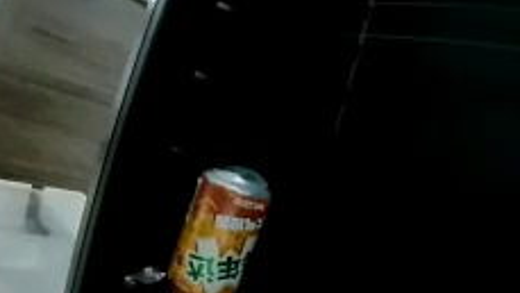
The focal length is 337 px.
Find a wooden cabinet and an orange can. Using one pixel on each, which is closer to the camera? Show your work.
Wooden cabinet: at (37, 107), depth ≈ 77.6 cm
Orange can: at (221, 241), depth ≈ 25.7 cm
Comparison: 25.7 < 77.6
Closer to the camera: orange can
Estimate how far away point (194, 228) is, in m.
0.264
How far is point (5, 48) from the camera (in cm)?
69.3
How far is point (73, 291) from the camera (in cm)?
27.3
